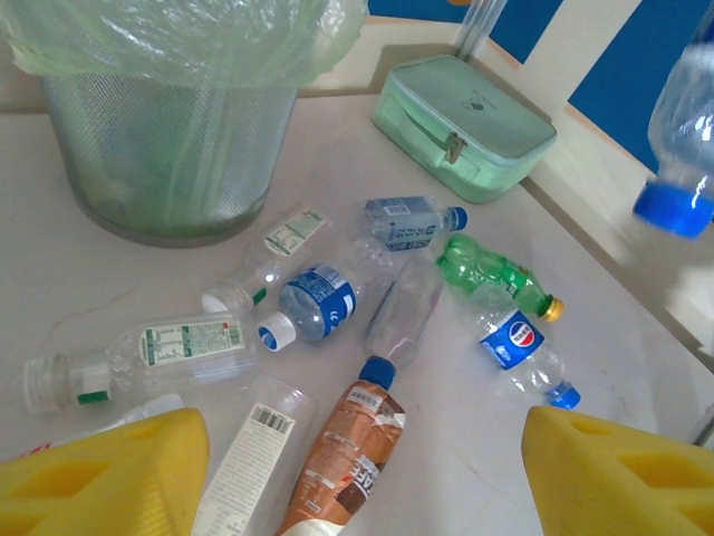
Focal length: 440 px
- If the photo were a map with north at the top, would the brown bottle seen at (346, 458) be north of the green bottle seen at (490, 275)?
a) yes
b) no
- b) no
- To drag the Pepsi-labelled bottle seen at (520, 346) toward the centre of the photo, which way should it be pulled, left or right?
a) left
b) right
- a) left
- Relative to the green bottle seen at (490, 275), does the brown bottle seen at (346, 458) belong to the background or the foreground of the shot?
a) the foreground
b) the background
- a) the foreground
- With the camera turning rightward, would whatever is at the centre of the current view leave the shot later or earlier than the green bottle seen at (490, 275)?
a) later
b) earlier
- b) earlier
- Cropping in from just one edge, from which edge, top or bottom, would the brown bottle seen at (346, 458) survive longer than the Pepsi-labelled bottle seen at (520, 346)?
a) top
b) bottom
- a) top
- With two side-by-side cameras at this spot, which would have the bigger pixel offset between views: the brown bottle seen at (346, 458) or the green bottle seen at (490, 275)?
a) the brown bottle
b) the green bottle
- a) the brown bottle
